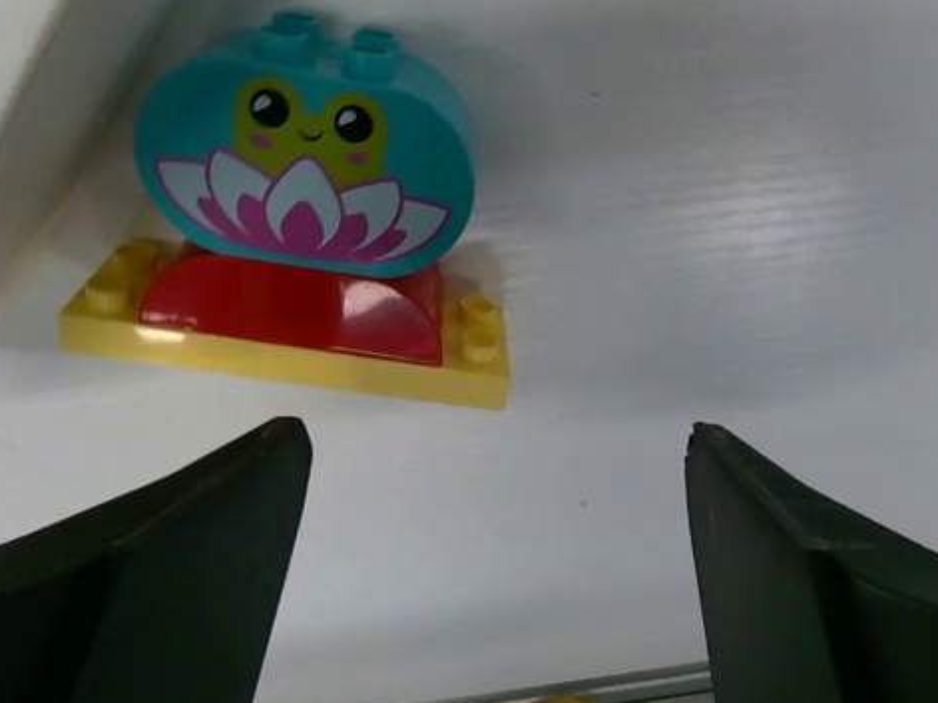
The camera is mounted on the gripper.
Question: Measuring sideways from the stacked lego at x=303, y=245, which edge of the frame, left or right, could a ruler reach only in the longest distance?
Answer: Right

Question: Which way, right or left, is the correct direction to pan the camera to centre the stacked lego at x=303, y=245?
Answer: Left

